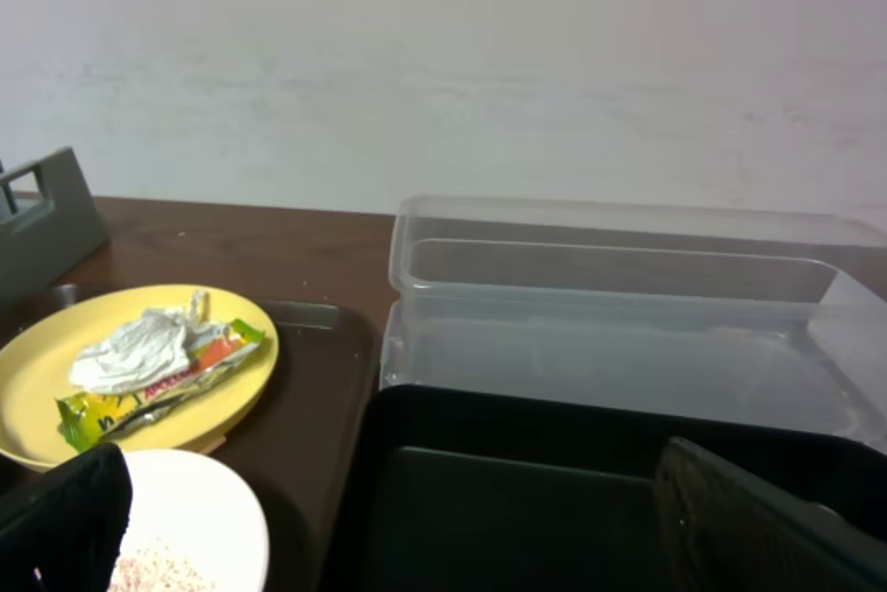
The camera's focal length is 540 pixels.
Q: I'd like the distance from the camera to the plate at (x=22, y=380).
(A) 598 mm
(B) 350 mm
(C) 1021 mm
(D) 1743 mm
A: (B) 350 mm
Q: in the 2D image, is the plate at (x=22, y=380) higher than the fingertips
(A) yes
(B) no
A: (A) yes
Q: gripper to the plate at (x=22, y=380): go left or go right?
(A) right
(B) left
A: (B) left
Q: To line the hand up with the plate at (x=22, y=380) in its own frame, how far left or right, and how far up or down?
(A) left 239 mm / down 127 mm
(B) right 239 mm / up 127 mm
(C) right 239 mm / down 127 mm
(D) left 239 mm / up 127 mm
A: (A) left 239 mm / down 127 mm
